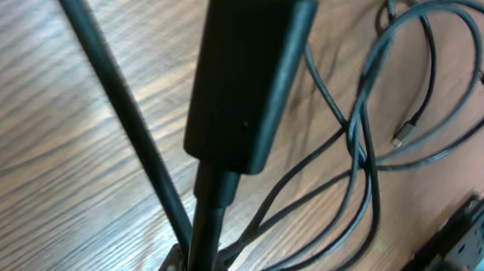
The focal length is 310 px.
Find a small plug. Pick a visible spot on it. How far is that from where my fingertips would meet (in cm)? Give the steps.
Where the fingertips would meet: pixel (196, 261), depth ≈ 9.5 cm
Small plug: pixel (408, 128), depth ≈ 34.5 cm
Ahead = object depth − fingertip depth = 34.5 − 9.5 = 25.0 cm
Right of the fingertips ≈ 23.7 cm
Down from the fingertips ≈ -6.1 cm
Total distance = √(ahead² + right² + down²) = √(25.0² + 23.7² + (-6.1)²) = 35.0 cm
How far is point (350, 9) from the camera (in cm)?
28.3
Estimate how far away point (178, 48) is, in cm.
22.3
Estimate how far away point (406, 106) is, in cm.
34.2
